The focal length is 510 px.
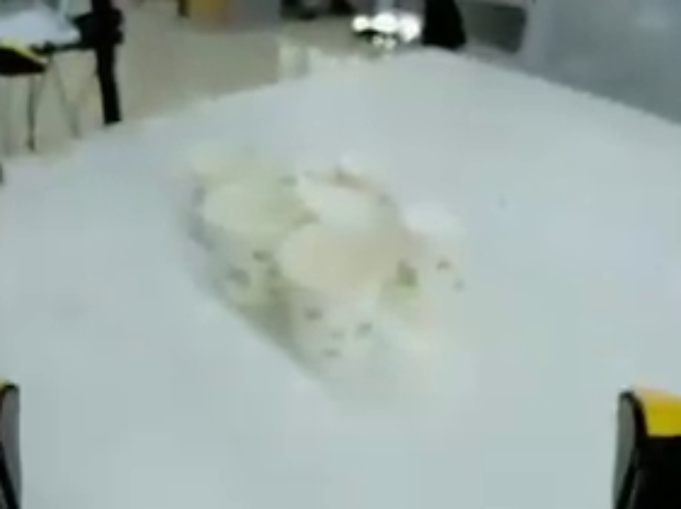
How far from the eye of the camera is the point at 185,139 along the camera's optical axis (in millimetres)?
669

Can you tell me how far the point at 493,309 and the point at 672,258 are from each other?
24.2 centimetres

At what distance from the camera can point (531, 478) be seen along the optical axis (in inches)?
11.03

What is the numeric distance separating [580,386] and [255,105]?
651mm

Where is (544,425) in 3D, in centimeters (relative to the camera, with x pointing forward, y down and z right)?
(31.5, 11.8, 13.5)

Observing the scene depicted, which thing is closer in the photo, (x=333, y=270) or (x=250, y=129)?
(x=333, y=270)

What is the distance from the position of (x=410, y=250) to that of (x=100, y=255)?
28.2 cm

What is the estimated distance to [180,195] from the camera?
543 mm

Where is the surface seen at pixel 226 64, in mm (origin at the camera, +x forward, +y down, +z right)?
(3861, -1515, -915)

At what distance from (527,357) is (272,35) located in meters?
4.950

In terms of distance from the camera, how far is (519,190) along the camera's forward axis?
0.591 metres

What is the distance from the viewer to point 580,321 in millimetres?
401

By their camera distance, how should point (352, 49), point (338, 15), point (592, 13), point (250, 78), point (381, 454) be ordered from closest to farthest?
point (381, 454)
point (592, 13)
point (250, 78)
point (352, 49)
point (338, 15)

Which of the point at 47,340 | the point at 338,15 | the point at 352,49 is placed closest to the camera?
the point at 47,340

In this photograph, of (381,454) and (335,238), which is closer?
(381,454)

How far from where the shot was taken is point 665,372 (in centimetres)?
34.6

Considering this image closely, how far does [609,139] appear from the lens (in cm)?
76.2

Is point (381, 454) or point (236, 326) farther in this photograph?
point (236, 326)

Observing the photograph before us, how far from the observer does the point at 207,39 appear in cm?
448.6

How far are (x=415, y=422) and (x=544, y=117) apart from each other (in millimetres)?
686

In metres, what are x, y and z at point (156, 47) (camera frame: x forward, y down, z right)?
(4.289, -1.893, -1.719)

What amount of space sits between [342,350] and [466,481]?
12.1 centimetres

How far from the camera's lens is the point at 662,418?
3.52 inches
